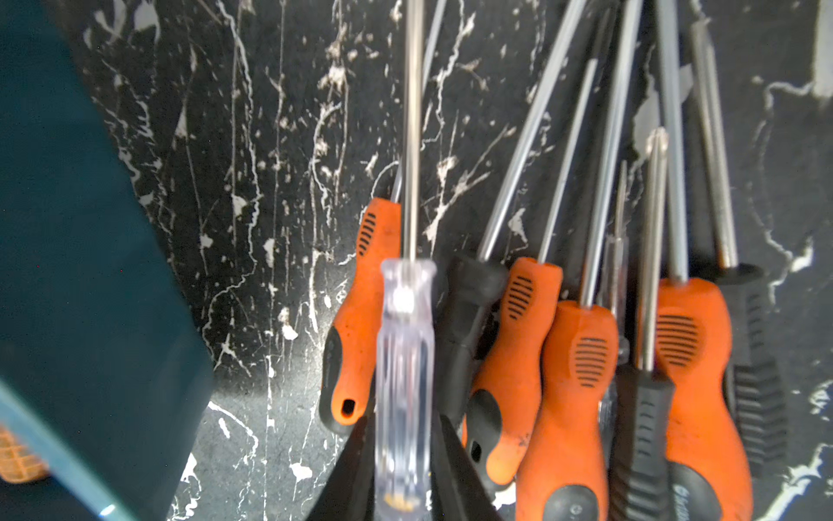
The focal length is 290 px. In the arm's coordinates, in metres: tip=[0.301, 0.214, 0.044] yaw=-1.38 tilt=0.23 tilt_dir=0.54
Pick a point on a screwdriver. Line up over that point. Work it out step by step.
Screwdriver: pixel (348, 364)
Where the gripper would land: (413, 369)
Offset right in the picture ≈ -0.020 m
Offset up in the picture ≈ 0.016 m
Picture right, in the arm's axes = (cos(yaw), sin(yaw)) = (cos(-1.38), sin(-1.38)) = (0.190, -0.982)
Picture up, in the arm's axes = (-sin(yaw), cos(yaw)) = (0.982, 0.190)
Move = offset right * picture right + offset up * picture up = -0.020 * (0.190, -0.982) + 0.016 * (0.982, 0.190) = (0.012, 0.023) m
Goal = tip + move = (0.301, 0.214) + (0.012, 0.023) = (0.313, 0.237) m
Length of the move = sqrt(0.012^2 + 0.023^2) = 0.026 m
Lined up before the move (within 0.02 m)? 0.026 >= 0.02, so no
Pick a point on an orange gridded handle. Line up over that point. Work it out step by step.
Orange gridded handle: pixel (692, 322)
Where the gripper would land: (413, 369)
Offset right in the picture ≈ 0.089 m
Offset up in the picture ≈ 0.034 m
Picture right, in the arm's axes = (cos(yaw), sin(yaw)) = (cos(-1.38), sin(-1.38)) = (0.190, -0.982)
Picture up, in the arm's axes = (-sin(yaw), cos(yaw)) = (0.982, 0.190)
Move = offset right * picture right + offset up * picture up = 0.089 * (0.190, -0.982) + 0.034 * (0.982, 0.190) = (0.050, -0.081) m
Goal = tip + move = (0.301, 0.214) + (0.050, -0.081) = (0.351, 0.133) m
Length of the move = sqrt(0.050^2 + (-0.081)^2) = 0.095 m
Lined up before the move (within 0.02 m)? 0.095 >= 0.02, so no
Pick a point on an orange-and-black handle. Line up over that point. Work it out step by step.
Orange-and-black handle: pixel (501, 411)
Where the gripper would land: (413, 369)
Offset right in the picture ≈ 0.032 m
Offset up in the picture ≈ 0.002 m
Picture right, in the arm's axes = (cos(yaw), sin(yaw)) = (cos(-1.38), sin(-1.38)) = (0.190, -0.982)
Picture up, in the arm's axes = (-sin(yaw), cos(yaw)) = (0.982, 0.190)
Move = offset right * picture right + offset up * picture up = 0.032 * (0.190, -0.982) + 0.002 * (0.982, 0.190) = (0.008, -0.031) m
Goal = tip + move = (0.301, 0.214) + (0.008, -0.031) = (0.309, 0.183) m
Length of the move = sqrt(0.008^2 + (-0.031)^2) = 0.032 m
Lined up before the move (within 0.02 m)? 0.032 >= 0.02, so no
